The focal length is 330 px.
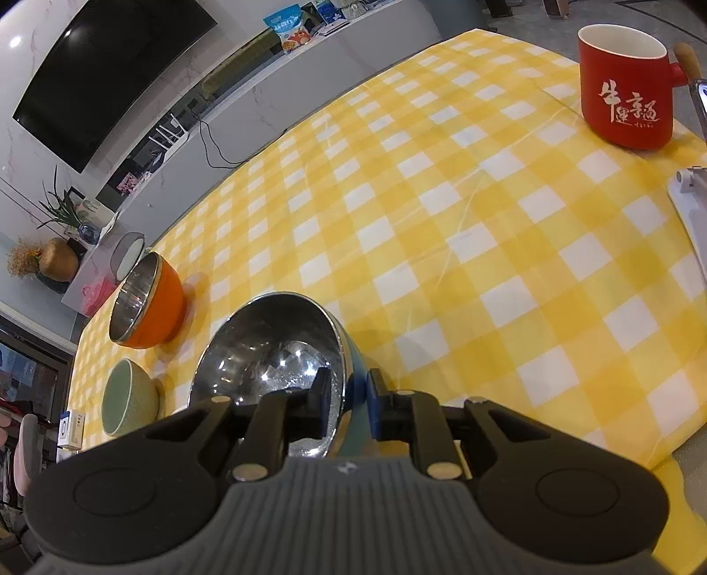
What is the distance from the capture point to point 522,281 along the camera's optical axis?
0.188 meters

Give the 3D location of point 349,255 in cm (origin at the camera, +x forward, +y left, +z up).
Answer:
(27.4, -0.1, 3.5)

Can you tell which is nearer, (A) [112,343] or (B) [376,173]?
(B) [376,173]

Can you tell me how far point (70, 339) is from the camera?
6.405 feet

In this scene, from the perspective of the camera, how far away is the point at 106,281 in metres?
1.717

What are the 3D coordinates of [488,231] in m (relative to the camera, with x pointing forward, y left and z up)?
(0.217, -0.100, 0.047)

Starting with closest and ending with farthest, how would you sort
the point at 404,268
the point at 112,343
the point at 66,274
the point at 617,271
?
the point at 617,271, the point at 404,268, the point at 112,343, the point at 66,274

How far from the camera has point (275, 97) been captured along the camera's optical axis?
4.341ft

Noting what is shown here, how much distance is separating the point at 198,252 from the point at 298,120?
1289mm

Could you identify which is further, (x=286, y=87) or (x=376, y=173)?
(x=286, y=87)

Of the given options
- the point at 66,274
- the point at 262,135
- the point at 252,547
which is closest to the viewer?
the point at 252,547

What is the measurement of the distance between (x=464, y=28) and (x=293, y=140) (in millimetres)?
1259

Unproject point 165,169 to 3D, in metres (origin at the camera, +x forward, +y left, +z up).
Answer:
(1.432, 0.940, 0.661)

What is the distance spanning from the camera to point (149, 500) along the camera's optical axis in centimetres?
4.2

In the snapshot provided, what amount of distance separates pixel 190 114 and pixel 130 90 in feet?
1.254

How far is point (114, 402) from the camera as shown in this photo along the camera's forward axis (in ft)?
1.043

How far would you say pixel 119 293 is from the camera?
1.219 feet

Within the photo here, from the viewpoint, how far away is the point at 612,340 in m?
0.141

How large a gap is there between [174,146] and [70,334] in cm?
179.6

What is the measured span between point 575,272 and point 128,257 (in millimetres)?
1629

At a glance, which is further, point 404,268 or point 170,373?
point 170,373

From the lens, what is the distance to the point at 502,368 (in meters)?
0.172

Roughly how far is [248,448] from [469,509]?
0.151 ft
